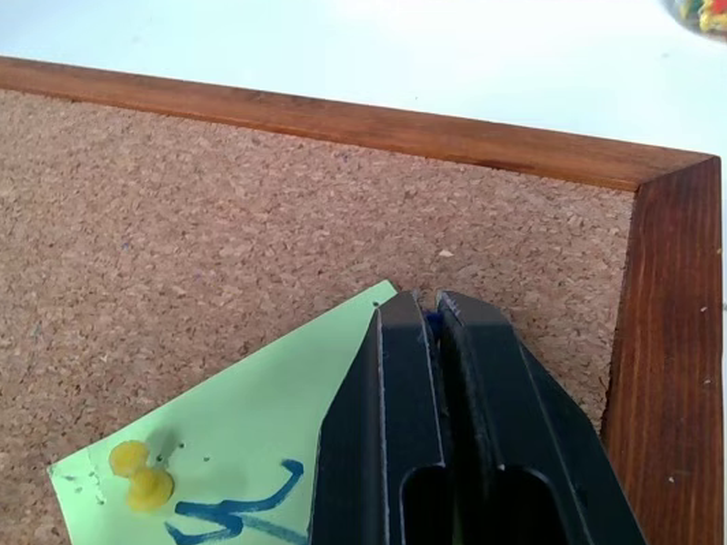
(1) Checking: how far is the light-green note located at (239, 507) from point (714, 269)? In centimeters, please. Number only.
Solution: 11.0
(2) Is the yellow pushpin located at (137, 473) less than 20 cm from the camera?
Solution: yes
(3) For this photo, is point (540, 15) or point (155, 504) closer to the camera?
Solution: point (155, 504)
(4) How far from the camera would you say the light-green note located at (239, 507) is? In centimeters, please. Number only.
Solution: 9.1
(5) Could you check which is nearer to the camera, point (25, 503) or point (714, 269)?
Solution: point (25, 503)
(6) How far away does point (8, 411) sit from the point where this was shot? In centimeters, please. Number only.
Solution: 10.8
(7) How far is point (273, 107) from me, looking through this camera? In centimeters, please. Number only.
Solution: 17.8
